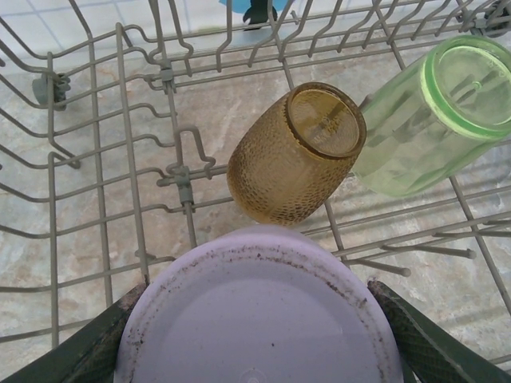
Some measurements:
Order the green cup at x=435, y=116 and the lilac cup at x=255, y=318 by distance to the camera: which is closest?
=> lilac cup
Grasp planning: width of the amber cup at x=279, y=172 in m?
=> 0.063
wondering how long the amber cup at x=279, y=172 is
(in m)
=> 0.097
